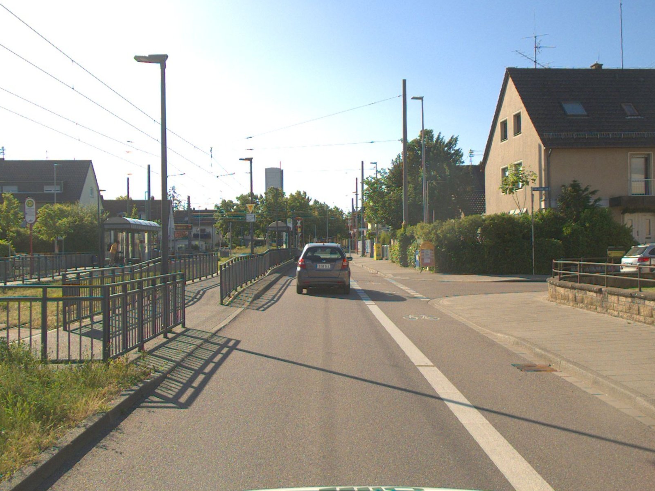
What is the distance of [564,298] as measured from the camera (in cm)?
1542

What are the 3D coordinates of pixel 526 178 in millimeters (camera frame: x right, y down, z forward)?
(9951, -3210, 32943)

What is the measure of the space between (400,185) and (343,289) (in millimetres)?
30247

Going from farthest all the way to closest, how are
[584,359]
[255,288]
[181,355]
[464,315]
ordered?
[255,288]
[464,315]
[181,355]
[584,359]

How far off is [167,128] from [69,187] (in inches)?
2918

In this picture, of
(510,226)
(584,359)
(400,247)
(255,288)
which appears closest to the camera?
(584,359)

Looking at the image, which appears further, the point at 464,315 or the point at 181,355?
the point at 464,315

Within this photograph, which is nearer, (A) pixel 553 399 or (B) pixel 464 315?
(A) pixel 553 399

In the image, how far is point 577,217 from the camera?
30279mm

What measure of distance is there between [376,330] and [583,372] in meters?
4.65

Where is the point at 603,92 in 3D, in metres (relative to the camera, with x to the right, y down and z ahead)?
(14.95, -7.90, 35.53)

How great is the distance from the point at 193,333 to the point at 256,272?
14071mm

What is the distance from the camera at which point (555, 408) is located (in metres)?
6.25

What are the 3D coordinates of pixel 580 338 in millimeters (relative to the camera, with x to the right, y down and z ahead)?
(3815, 1344, 9908)

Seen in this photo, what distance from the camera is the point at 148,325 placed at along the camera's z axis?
30.7 ft

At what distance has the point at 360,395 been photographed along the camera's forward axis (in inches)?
269

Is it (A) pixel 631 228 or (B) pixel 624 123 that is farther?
(B) pixel 624 123

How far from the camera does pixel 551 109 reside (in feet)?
113

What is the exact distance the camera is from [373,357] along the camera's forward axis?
9.02m

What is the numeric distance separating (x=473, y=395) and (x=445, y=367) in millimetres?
1552

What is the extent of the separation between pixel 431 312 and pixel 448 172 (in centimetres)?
3235

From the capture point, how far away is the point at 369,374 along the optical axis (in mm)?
7975

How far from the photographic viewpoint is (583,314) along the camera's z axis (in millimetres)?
12881
